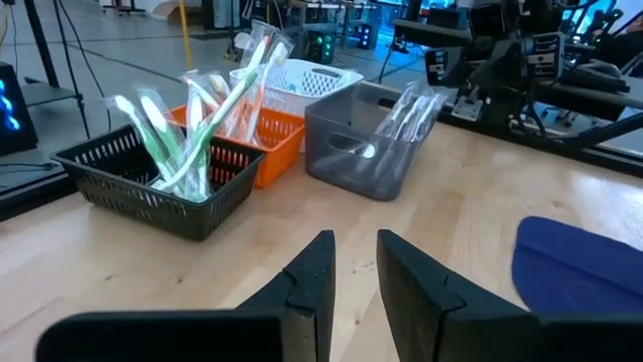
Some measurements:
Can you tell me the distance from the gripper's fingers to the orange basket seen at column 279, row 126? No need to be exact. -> 0.35 m
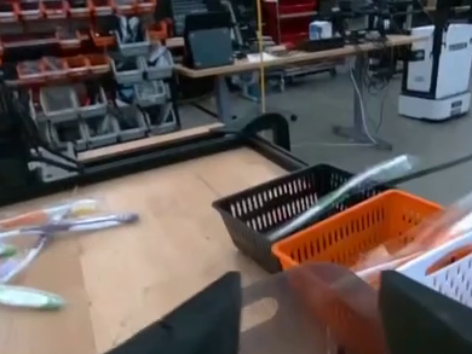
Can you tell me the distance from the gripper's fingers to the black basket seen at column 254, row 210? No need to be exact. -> 0.31 m
